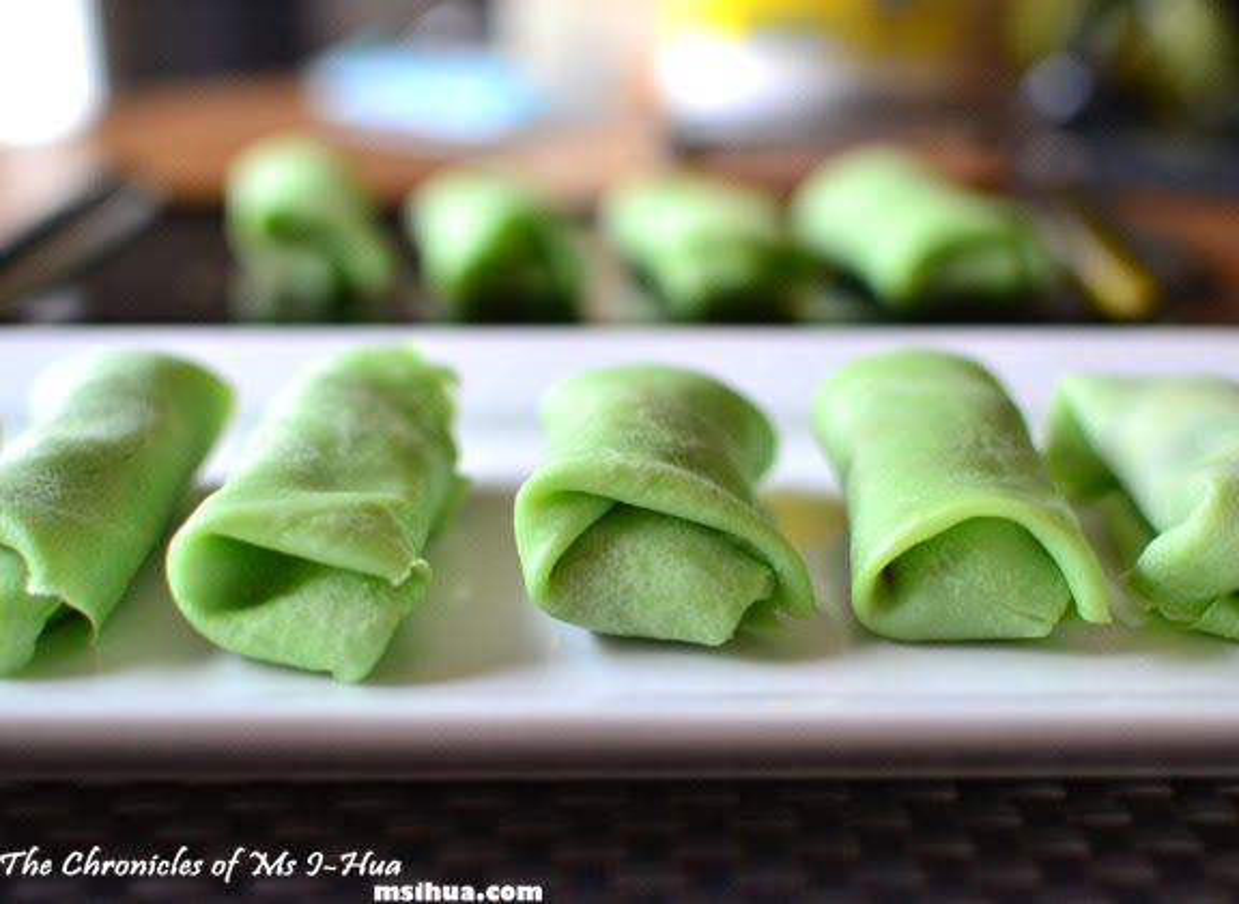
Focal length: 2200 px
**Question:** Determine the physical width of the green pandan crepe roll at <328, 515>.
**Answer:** 0.040 m.

